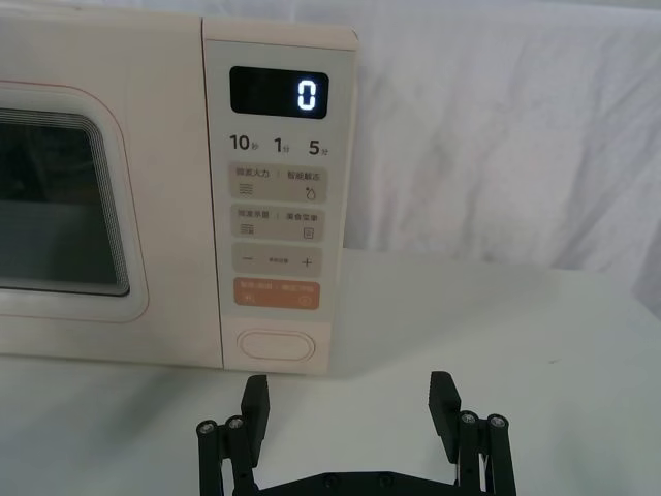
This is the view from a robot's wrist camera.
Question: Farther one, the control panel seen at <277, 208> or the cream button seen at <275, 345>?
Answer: cream button

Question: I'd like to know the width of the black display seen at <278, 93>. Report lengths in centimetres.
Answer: 2.6

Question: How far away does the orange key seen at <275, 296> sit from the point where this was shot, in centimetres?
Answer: 31.5

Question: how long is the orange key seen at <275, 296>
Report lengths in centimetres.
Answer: 6.5

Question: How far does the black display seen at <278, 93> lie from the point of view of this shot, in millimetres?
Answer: 243

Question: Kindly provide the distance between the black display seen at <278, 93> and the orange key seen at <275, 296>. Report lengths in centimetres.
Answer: 14.8

